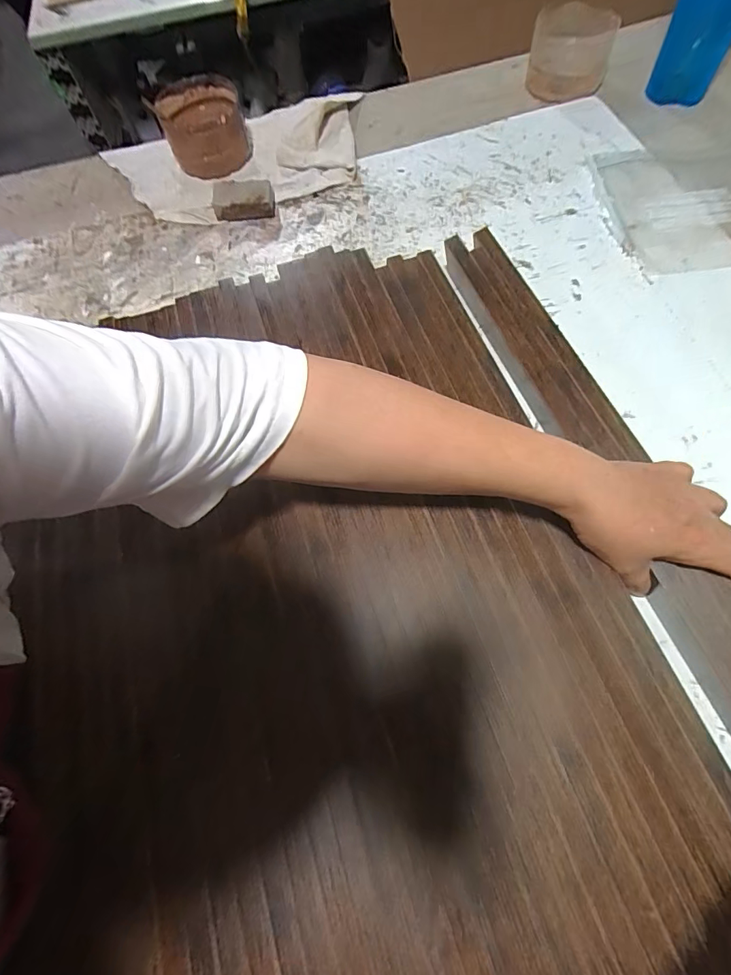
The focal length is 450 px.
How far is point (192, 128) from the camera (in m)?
0.568
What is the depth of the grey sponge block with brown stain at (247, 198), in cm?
55.4
